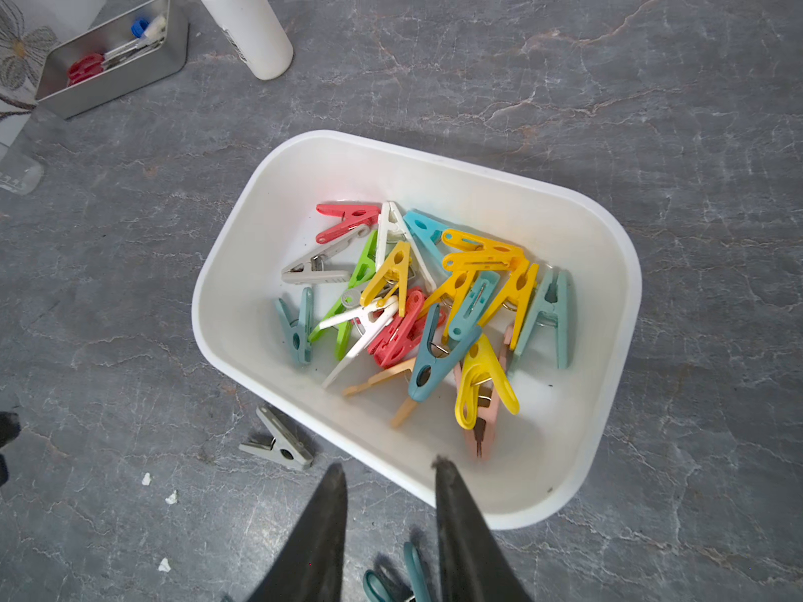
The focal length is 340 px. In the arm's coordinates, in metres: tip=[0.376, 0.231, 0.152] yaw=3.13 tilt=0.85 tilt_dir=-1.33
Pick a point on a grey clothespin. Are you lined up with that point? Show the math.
Grey clothespin: pixel (284, 452)
Where the gripper would land if lowered vertically: (440, 453)
Error right in the image ~ -0.110 m
Error up in the image ~ -0.003 m
Image right, in the arm's axes = (cos(yaw), sin(yaw)) = (cos(3.13), sin(3.13)) = (-1.000, 0.012)
Image up, in the arm's axes = (-sin(yaw), cos(yaw)) = (-0.012, -1.000)
Move = error right * image right + error up * image up = -0.110 * (-1.000, 0.012) + (-0.003) * (-0.012, -1.000) = (0.110, 0.002) m
New position = tip + move = (0.376, 0.231) + (0.110, 0.002) = (0.486, 0.233) m
Length of the move = sqrt(0.110**2 + 0.002**2) = 0.110 m
Lined up (within 0.02 m)? 0.110 >= 0.02, so no
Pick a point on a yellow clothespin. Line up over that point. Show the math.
Yellow clothespin: pixel (482, 364)
Where the gripper would land if lowered vertically: (440, 453)
Error right in the image ~ 0.028 m
Error up in the image ~ 0.047 m
Image right, in the arm's axes = (cos(yaw), sin(yaw)) = (cos(3.13), sin(3.13)) = (-1.000, 0.012)
Image up, in the arm's axes = (-sin(yaw), cos(yaw)) = (-0.012, -1.000)
Move = error right * image right + error up * image up = 0.028 * (-1.000, 0.012) + 0.047 * (-0.012, -1.000) = (-0.029, -0.047) m
New position = tip + move = (0.376, 0.231) + (-0.029, -0.047) = (0.347, 0.184) m
Length of the move = sqrt((-0.029)**2 + (-0.047)**2) = 0.055 m
Already lined up (within 0.02 m)? 0.055 >= 0.02, so no
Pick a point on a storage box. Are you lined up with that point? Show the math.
Storage box: pixel (324, 166)
Where the gripper would land if lowered vertically: (440, 453)
Error right in the image ~ -0.073 m
Error up in the image ~ 0.183 m
Image right, in the arm's axes = (cos(yaw), sin(yaw)) = (cos(3.13), sin(3.13)) = (-1.000, 0.012)
Image up, in the arm's axes = (-sin(yaw), cos(yaw)) = (-0.012, -1.000)
Move = error right * image right + error up * image up = -0.073 * (-1.000, 0.012) + 0.183 * (-0.012, -1.000) = (0.071, -0.184) m
New position = tip + move = (0.376, 0.231) + (0.071, -0.184) = (0.447, 0.047) m
Length of the move = sqrt(0.071**2 + (-0.184)**2) = 0.197 m
Lined up (within 0.02 m)? 0.197 >= 0.02, so no
